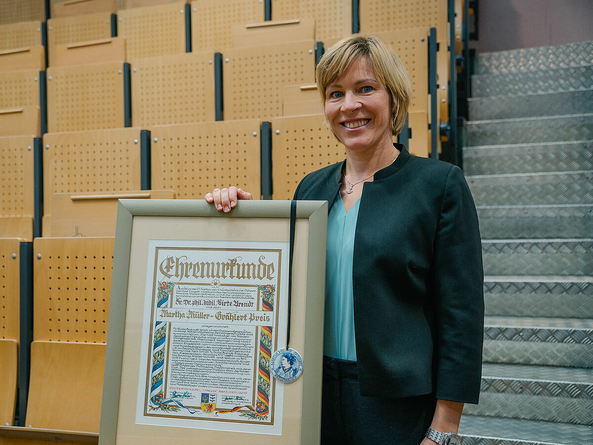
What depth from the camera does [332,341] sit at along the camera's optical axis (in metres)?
0.95

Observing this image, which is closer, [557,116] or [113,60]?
[557,116]

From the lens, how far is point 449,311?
0.89 meters

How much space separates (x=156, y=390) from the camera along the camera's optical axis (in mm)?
926

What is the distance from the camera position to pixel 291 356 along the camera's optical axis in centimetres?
88

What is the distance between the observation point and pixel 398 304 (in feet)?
2.94

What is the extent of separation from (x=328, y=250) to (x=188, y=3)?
11.9ft

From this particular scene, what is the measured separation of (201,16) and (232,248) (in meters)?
3.49

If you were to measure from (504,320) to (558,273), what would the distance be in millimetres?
427

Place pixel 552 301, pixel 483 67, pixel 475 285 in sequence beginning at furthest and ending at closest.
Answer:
pixel 483 67 > pixel 552 301 > pixel 475 285

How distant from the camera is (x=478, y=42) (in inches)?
195

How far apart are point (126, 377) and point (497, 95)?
3.67 meters

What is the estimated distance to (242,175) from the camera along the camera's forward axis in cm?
256

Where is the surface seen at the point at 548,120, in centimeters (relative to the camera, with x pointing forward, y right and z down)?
(320, 160, -64)

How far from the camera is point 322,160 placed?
7.67 ft

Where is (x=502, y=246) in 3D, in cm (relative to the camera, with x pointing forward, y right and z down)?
(259, 106, 12)

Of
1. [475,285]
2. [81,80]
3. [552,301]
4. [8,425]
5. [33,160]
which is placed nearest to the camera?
[475,285]

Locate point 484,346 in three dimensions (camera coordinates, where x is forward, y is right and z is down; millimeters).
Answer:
(2207, 821, 542)

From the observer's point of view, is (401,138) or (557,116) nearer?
(401,138)

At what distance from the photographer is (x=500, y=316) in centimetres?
239

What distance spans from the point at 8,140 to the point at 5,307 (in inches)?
49.7

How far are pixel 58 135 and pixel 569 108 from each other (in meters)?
3.21

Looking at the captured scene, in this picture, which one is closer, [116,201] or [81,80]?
[116,201]
